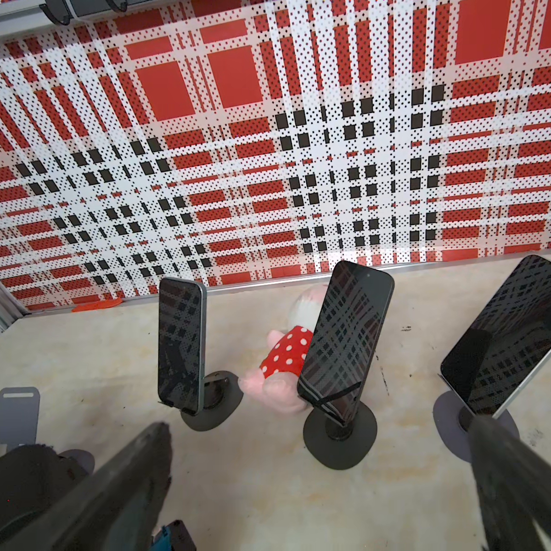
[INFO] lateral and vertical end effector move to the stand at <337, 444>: right by 0.9 in; down by 9.3 in
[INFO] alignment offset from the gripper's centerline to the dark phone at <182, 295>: left by 6.1 in; down by 3.8 in
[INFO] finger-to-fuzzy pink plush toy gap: 10.2 in
